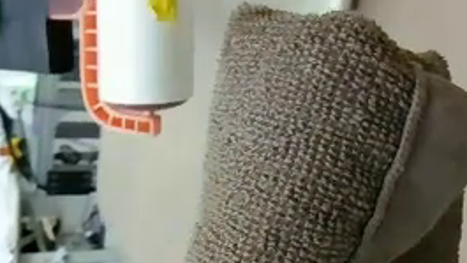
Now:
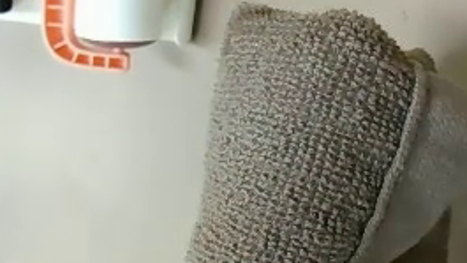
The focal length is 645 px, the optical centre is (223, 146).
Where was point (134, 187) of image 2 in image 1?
hidden
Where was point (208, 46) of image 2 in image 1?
hidden
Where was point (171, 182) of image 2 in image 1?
hidden
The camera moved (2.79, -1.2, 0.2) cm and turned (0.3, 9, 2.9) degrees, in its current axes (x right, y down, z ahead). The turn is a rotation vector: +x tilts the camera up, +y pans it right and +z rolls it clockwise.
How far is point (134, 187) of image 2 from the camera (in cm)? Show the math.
In image 1: hidden, so can't triangulate
Depth ≈ 40.8 cm
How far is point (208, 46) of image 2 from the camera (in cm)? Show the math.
In image 1: hidden, so can't triangulate
Depth ≈ 33.1 cm
